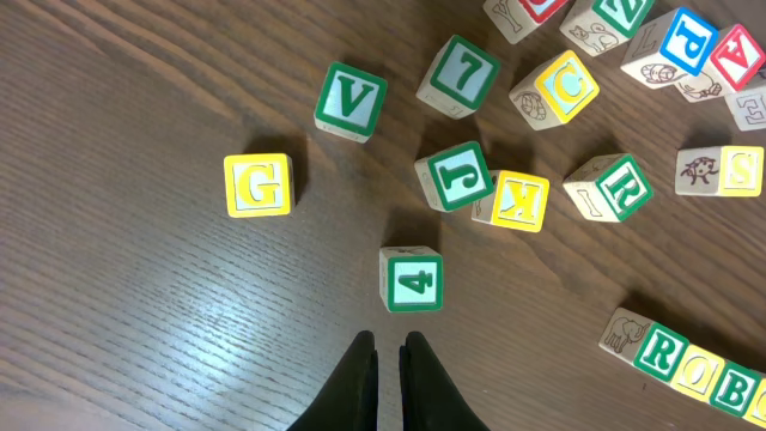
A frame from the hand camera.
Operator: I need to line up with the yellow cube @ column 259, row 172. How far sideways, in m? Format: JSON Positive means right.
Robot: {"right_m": -0.061}
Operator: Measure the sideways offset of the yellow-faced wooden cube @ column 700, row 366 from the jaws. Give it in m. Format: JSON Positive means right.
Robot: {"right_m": 0.197}
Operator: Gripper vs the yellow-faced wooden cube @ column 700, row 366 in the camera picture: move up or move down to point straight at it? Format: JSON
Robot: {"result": "down"}
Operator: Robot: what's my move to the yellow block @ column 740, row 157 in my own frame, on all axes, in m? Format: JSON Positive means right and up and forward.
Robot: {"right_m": 0.214, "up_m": 0.002, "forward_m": 0.153}
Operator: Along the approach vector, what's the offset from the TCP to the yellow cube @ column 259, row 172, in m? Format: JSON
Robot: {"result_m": 0.108}
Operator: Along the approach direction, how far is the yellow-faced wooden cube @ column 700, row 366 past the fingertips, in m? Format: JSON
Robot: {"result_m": 0.103}
